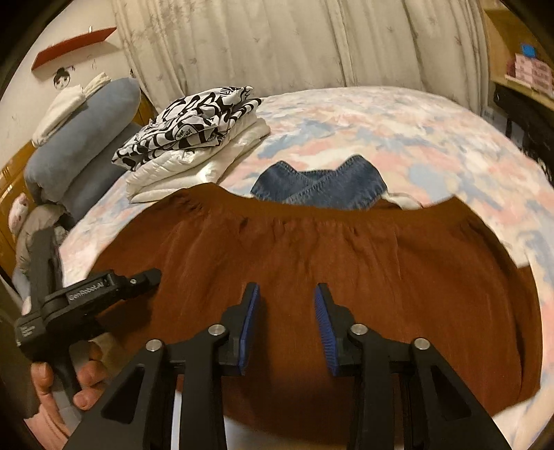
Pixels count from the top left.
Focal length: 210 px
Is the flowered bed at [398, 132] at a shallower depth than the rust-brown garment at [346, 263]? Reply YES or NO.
NO
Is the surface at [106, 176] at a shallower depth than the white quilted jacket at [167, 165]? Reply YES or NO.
NO
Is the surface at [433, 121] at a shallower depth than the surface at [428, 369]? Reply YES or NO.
NO
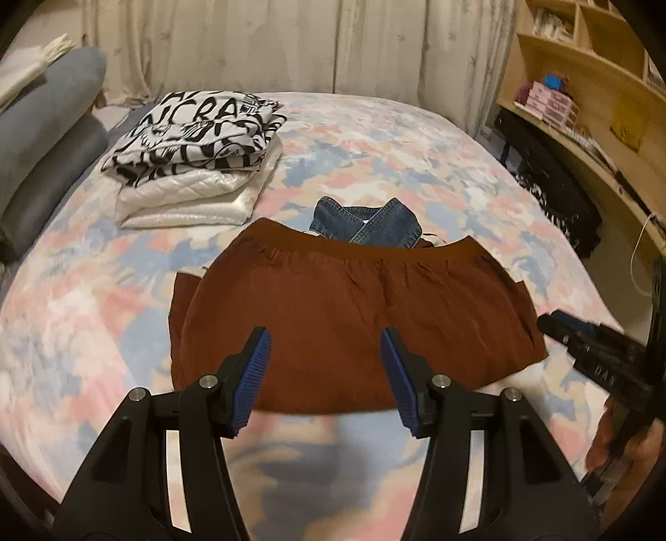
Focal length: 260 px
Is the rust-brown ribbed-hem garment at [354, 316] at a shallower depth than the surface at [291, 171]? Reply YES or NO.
YES
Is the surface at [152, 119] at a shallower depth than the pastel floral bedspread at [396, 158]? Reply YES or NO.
YES
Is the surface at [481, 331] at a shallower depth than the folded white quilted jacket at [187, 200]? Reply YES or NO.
YES
